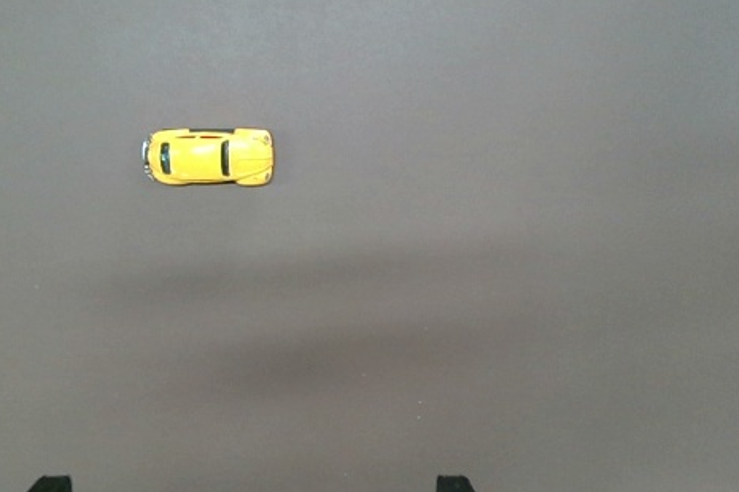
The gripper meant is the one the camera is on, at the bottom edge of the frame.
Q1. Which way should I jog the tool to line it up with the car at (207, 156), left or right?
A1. left

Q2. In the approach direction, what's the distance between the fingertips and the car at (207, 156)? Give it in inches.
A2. 13.7

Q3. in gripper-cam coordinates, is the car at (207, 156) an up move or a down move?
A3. up

